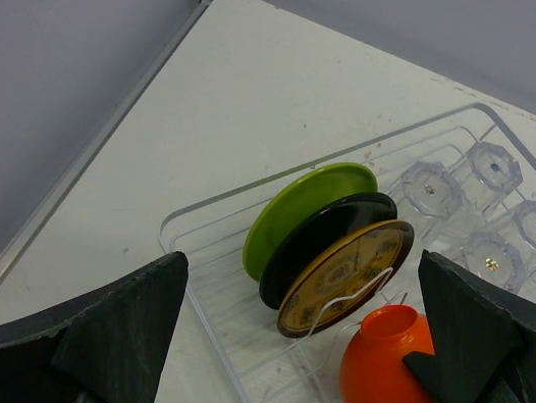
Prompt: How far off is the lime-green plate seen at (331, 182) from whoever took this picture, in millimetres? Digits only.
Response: 333

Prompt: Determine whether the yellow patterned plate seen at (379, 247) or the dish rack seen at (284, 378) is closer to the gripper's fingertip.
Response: yellow patterned plate

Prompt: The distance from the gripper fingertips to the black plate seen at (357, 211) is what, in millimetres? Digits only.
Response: 181

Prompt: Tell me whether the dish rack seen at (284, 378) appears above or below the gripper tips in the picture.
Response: below

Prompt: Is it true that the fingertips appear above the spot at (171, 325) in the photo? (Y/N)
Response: Y

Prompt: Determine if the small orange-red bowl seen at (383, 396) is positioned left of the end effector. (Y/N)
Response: N

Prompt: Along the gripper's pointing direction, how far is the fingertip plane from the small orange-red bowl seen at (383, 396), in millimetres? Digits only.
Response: 15

